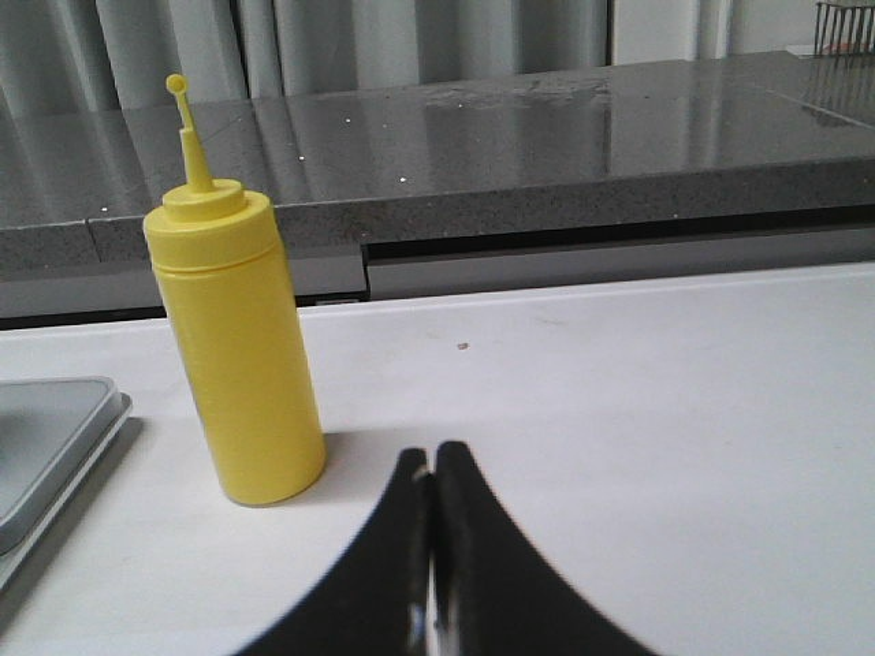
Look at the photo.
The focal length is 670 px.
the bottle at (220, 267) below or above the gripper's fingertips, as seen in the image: above
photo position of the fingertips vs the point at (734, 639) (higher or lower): higher
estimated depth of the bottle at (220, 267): 308 millimeters
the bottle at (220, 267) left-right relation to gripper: left
